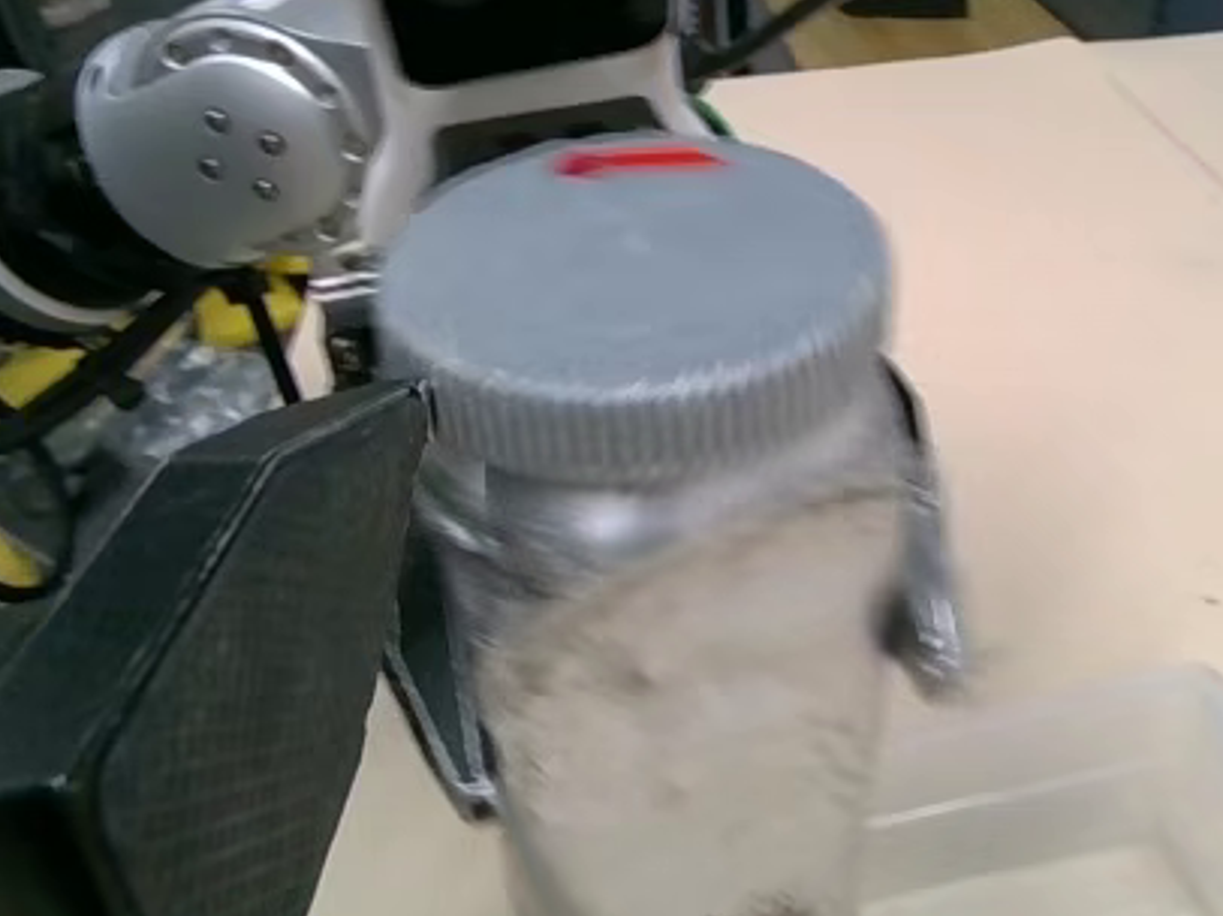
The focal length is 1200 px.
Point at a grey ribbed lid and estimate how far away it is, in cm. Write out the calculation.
Location: (625, 311)
Edge pixels: (381, 308), (887, 308)
Span in the image = 887 - 381 = 506 px
True span: about 4.8 cm
Depth = focal length * true span / span in the image = 1200 * 4.8 / 506 = 11.4 cm
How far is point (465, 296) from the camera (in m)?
0.115
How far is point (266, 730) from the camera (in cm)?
6.9
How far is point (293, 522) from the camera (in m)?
0.074
